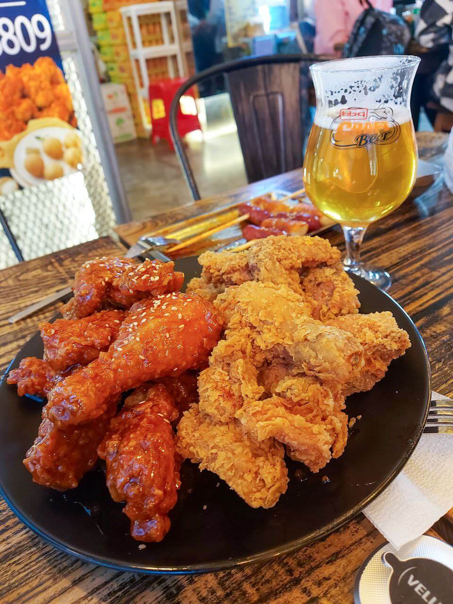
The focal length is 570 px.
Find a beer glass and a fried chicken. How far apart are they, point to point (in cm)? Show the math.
Beer glass: at (361, 146), depth ~ 41.4 cm
Fried chicken: at (139, 355), depth ~ 33.9 cm
Gap in the image plane ~ 20.7 cm
Depth gap = 41.4 - 33.9 = 7.5 cm
Distance = sqrt(gap in the image plane**2 + depth gap**2) = sqrt(20.7**2 + 7.5**2) = 22.0 cm
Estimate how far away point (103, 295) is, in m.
0.39
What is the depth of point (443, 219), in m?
0.54
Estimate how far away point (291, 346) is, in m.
0.34
